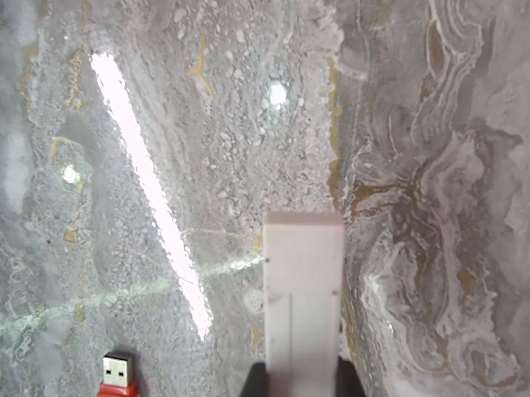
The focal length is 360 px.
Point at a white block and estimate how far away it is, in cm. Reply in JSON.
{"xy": [302, 235], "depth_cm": 9.3}
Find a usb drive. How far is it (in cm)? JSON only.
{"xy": [117, 391], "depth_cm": 16.0}
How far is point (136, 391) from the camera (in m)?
0.164
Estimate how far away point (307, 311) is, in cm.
9.1
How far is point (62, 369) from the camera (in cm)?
16.9
